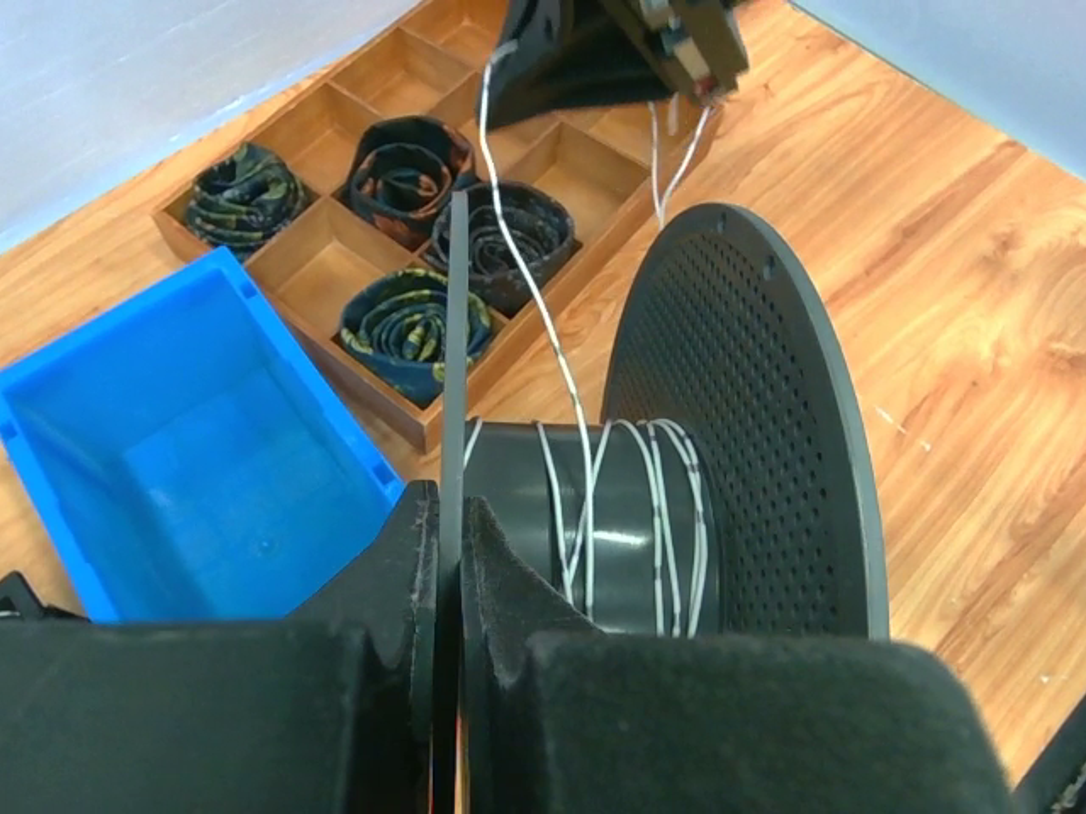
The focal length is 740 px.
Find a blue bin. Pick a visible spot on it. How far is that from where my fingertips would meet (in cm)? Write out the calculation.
Where the fingertips would meet: at (450, 505), depth ~ 14.9 cm
Blue bin: at (214, 484), depth ~ 47.3 cm
Ahead = object depth - fingertip depth = 47.3 - 14.9 = 32.4 cm
Right of the fingertips ~ -15.4 cm
Down from the fingertips ~ 2.7 cm
Total distance = sqrt(ahead**2 + right**2 + down**2) = sqrt(32.4**2 + (-15.4)**2 + 2.7**2) = 36.0 cm
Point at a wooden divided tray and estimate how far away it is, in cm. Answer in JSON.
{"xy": [577, 151], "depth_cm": 55.9}
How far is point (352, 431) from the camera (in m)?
0.366
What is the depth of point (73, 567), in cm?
33.9
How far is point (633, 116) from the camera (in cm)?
60.1
